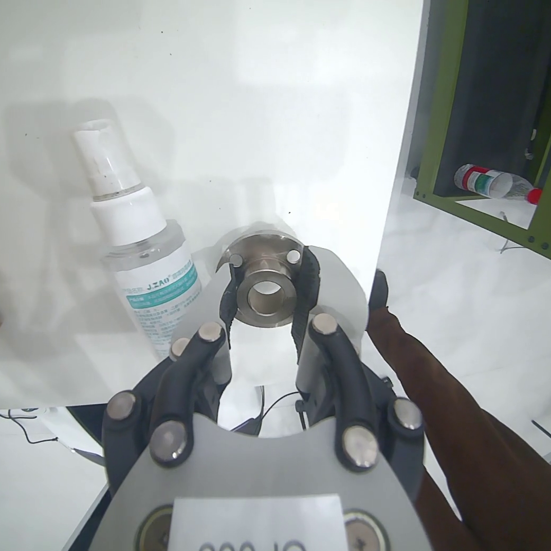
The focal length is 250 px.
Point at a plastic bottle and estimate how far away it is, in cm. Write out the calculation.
Position in the image: (490, 182)
Opposite edges: (490, 198), (496, 170)
Span in pixels = √((496 − 490)² + (198 − 170)²) = 29 px
True span ≈ 6.7 cm
Distance = focal length × true span ÷ span in pixels = 250 × 6.7 ÷ 29 = 57.8 cm
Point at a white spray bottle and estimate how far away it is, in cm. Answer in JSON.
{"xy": [145, 248], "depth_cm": 10.8}
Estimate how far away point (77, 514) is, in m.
1.449
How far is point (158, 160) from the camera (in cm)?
11.8
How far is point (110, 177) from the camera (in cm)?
9.6
